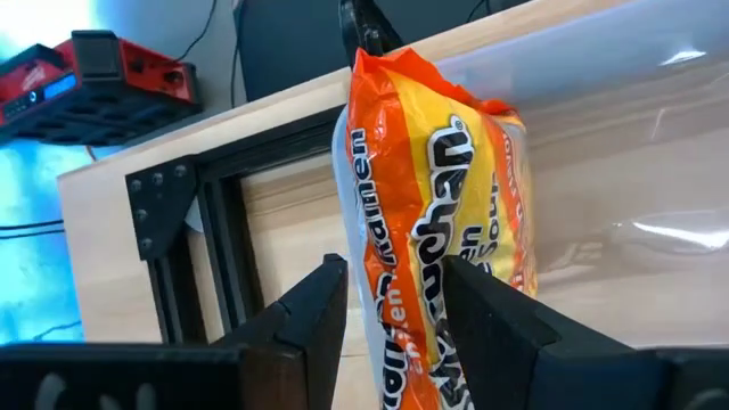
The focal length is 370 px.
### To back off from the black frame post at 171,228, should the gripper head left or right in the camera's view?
Right.

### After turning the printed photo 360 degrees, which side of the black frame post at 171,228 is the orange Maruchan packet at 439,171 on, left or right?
Right.

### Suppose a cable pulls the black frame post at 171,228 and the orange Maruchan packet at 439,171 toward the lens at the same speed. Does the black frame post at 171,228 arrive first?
No.

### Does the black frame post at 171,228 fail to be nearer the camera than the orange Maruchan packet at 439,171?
Yes.

